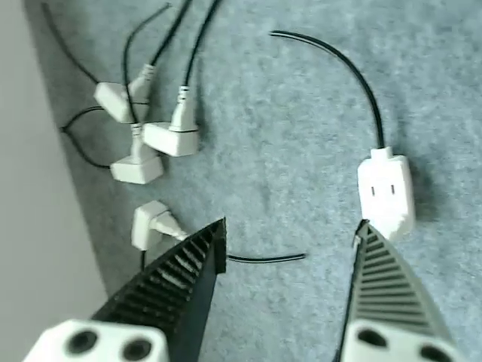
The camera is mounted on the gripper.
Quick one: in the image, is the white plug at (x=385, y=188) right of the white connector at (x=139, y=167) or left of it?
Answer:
right
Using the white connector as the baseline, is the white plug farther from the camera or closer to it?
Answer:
closer
